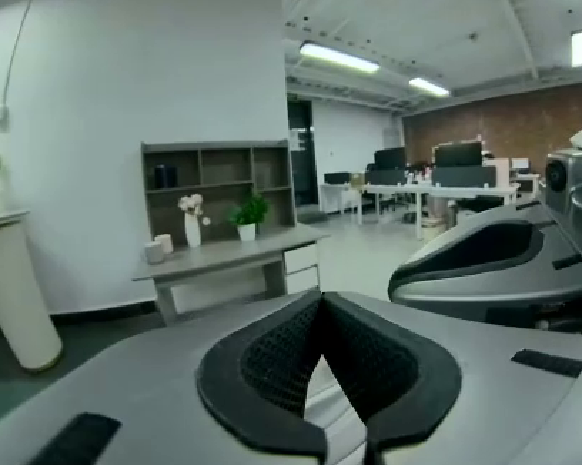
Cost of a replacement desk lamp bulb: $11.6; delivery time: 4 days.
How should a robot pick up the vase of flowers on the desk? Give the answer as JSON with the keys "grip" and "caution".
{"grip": "hold the body of the vase gently and keep it upright", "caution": "avoid crushing the flowers or knocking the things beside it"}
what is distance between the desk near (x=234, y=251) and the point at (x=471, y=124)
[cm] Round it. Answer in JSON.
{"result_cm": 553}
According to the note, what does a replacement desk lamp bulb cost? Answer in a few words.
It costs $11.6.
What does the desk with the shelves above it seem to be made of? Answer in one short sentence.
It seems to be made of wood or wood-effect board.
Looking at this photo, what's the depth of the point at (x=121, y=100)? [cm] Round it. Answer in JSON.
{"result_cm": 96}
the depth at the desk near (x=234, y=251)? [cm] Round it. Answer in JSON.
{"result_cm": 111}
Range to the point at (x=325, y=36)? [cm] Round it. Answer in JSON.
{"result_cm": 206}
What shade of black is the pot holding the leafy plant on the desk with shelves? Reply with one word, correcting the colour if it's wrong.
White
